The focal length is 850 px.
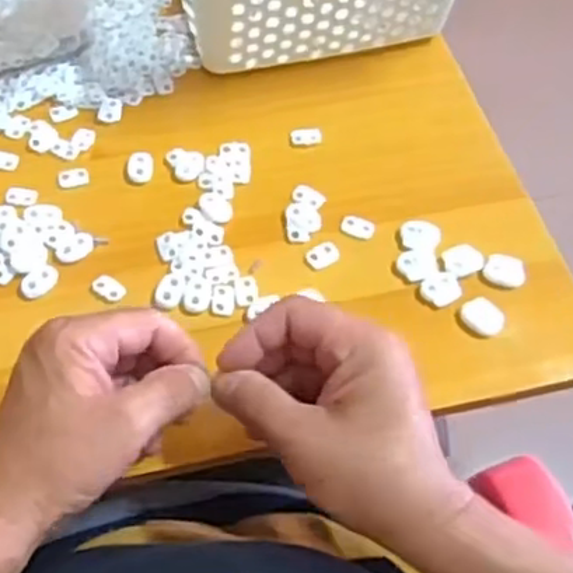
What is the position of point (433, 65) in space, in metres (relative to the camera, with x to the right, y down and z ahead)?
(0.100, -0.154, 0.598)

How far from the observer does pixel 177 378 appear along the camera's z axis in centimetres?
39.0

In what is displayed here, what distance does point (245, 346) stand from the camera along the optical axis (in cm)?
40.6

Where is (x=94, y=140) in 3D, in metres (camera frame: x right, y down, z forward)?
(-0.126, -0.096, 0.543)

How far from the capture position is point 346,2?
539mm

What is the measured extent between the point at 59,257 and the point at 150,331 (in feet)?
0.418

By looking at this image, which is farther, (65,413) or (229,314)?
(229,314)

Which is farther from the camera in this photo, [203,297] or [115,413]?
[203,297]

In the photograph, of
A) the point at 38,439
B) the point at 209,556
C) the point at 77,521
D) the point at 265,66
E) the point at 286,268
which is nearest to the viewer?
the point at 38,439

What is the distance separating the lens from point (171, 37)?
1.919ft

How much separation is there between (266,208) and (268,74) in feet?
0.381

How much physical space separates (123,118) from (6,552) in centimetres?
30.9

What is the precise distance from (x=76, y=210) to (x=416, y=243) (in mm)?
207

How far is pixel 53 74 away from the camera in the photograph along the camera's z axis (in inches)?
22.10

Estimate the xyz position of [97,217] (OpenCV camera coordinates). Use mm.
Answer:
(-117, -42, 511)

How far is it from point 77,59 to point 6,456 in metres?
0.317

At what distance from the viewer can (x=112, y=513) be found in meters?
0.470

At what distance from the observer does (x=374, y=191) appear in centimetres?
53.8

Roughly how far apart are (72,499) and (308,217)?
24.0 cm

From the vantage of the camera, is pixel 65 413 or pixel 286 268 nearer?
pixel 65 413

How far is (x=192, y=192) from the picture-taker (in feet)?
1.727

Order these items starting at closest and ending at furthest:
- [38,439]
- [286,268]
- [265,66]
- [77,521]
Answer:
1. [38,439]
2. [77,521]
3. [286,268]
4. [265,66]

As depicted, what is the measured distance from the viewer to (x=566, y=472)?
3.396ft
